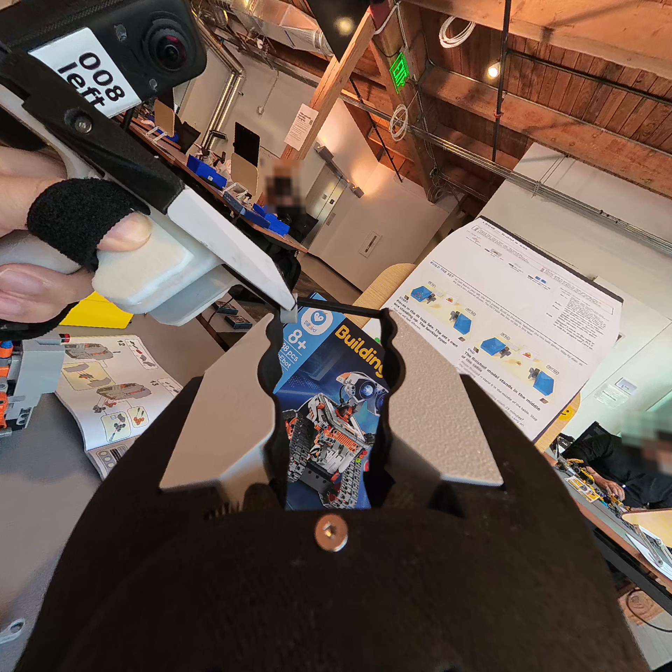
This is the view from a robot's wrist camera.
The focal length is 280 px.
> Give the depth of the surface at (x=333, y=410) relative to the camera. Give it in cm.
around 36.0 centimeters
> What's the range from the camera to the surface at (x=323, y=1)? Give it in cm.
around 243.7 centimeters
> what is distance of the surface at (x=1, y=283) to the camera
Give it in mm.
around 121 millimeters
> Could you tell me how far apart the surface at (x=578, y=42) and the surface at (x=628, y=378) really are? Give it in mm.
around 3511 millimeters
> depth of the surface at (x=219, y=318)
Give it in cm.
around 65.5 centimeters
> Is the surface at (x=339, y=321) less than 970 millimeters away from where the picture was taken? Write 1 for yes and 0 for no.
1
